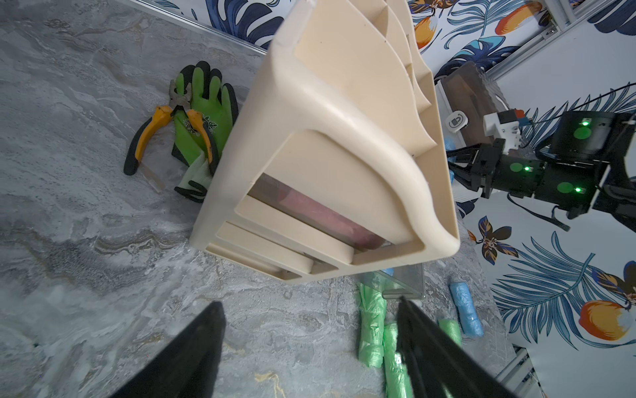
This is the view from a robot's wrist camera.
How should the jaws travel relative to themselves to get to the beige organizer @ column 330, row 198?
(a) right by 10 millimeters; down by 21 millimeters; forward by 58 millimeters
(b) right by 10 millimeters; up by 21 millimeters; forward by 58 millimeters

b

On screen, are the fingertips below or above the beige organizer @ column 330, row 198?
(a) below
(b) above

a

